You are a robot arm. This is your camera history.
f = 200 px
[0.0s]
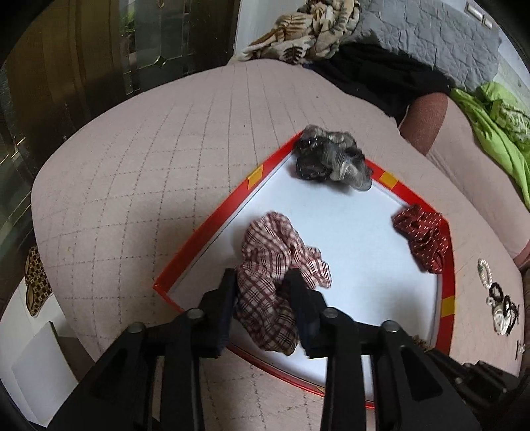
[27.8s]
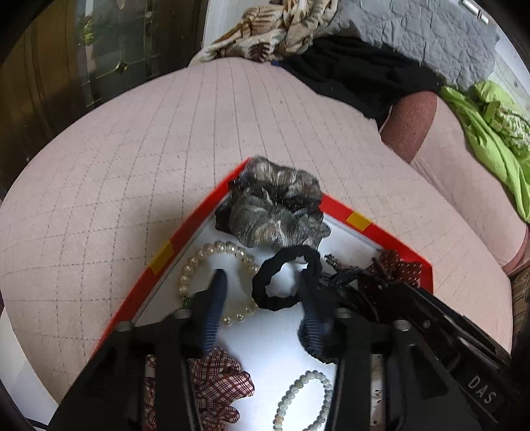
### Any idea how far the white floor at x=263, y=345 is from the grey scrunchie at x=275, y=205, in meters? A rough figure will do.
Approximately 0.11m.

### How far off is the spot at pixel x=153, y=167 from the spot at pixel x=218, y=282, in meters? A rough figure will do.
Best guess: 0.18m.

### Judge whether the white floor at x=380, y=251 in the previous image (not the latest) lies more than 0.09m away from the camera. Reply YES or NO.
YES

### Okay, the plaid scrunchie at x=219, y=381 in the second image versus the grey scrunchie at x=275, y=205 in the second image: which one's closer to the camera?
The closer one is the plaid scrunchie.

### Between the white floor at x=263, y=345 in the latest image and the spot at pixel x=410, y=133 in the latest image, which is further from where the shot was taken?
That's the spot at pixel x=410, y=133 in the latest image.

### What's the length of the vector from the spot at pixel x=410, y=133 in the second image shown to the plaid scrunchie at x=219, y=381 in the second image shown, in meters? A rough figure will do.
About 0.59m apart.

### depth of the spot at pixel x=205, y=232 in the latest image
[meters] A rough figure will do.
About 0.17m from the camera.

